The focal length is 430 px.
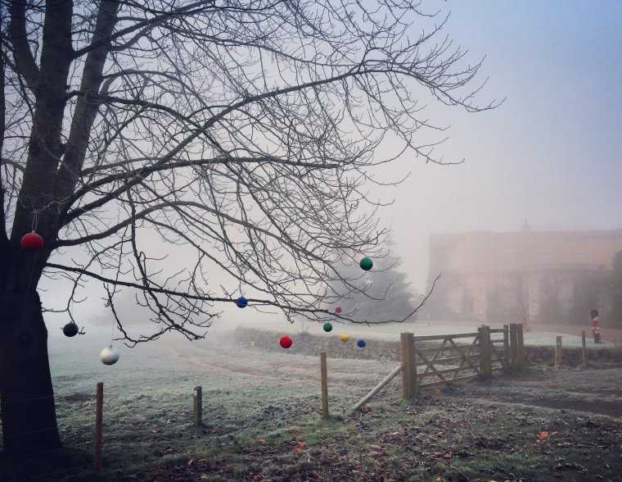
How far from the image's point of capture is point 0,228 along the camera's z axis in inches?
244

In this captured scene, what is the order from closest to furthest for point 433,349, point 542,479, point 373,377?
point 542,479 < point 433,349 < point 373,377

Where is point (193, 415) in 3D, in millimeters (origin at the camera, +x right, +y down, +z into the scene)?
(-2436, 3607, 8961)

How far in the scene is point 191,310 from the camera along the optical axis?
191 inches

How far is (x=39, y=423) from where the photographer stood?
6.23 metres

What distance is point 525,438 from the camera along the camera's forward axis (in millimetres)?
6926

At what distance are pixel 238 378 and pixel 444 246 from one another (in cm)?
3561

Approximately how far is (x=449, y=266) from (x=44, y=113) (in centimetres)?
4337

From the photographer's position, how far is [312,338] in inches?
999

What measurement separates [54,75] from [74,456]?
5623 mm

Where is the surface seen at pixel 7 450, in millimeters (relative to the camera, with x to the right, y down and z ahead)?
(-4261, 2938, 6070)

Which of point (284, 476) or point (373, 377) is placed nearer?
point (284, 476)

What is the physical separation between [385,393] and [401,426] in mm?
3358

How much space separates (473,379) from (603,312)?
27.1 meters

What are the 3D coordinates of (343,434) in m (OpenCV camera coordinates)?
(0.56, 3.34, 7.46)

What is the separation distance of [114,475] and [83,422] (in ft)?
13.2

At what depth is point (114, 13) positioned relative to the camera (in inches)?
266

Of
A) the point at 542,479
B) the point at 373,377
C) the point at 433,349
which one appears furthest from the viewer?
the point at 373,377

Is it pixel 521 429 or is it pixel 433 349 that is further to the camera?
pixel 433 349

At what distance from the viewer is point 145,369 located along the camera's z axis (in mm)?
19391

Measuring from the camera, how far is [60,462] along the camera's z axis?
20.1 feet

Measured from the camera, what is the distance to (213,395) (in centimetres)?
1172
